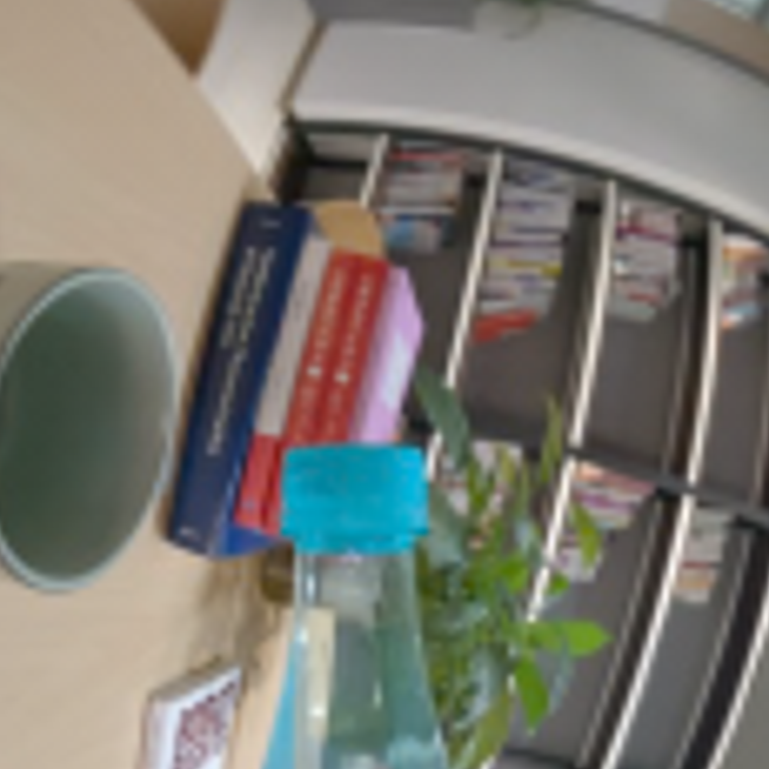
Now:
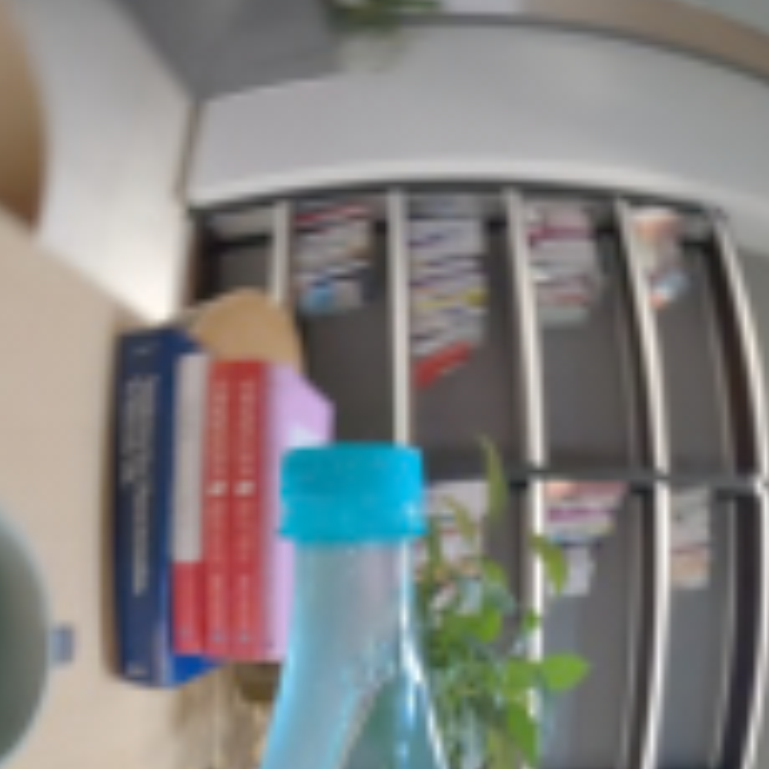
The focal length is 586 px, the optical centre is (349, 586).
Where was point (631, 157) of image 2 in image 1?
[735, 183]
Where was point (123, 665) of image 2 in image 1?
[174, 525]
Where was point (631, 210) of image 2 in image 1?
[723, 233]
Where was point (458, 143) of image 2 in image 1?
[570, 123]
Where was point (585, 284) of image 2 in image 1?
[660, 287]
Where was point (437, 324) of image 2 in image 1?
[508, 287]
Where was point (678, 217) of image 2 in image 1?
[766, 252]
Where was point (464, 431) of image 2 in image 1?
[511, 395]
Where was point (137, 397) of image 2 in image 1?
[252, 265]
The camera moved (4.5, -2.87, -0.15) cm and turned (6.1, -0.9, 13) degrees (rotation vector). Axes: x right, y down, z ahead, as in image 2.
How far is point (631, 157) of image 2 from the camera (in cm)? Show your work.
In image 1: (735, 183)
Lens distortion: too large to triangulate
Depth by eye ≈ 144.3 cm
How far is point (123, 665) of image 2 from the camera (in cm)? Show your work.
In image 1: (174, 525)
Lens distortion: too large to triangulate
Depth by eye ≈ 39.1 cm
